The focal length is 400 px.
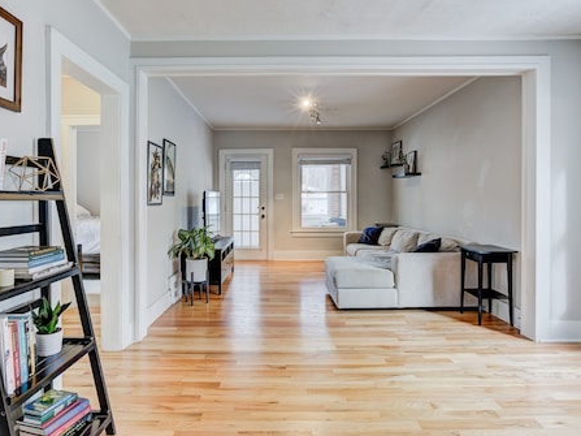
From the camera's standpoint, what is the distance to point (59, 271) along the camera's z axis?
74.7 inches

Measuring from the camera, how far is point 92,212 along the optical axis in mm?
6247

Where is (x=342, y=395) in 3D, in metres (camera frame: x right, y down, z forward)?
(0.33, 1.09, 2.52)

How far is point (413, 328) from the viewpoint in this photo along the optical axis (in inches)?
147

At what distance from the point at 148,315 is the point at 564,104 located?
13.5 ft

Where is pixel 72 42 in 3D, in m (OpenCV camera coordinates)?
(-1.31, -1.06, 2.44)

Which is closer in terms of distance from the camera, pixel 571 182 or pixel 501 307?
pixel 571 182

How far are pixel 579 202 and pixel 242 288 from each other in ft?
13.1

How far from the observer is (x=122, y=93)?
3.24m

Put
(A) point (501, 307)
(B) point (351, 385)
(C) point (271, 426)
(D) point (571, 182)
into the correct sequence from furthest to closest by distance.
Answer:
(A) point (501, 307) → (D) point (571, 182) → (B) point (351, 385) → (C) point (271, 426)

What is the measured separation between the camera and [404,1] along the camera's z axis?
8.52 feet

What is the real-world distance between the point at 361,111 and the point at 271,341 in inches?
158

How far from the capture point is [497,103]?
12.7ft

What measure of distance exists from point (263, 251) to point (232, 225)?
0.81m

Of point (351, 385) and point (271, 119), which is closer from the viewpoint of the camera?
point (351, 385)

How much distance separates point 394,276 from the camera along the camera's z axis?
14.3 ft

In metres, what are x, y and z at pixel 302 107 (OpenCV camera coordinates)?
(0.18, -1.65, 5.83)

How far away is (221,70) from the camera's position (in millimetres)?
3342

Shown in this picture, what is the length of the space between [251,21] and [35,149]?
174 cm

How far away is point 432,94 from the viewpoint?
5.01 m

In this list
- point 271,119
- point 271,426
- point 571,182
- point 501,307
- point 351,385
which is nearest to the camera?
point 271,426

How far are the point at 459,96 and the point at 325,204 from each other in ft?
12.3

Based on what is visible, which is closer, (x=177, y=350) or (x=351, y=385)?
(x=351, y=385)
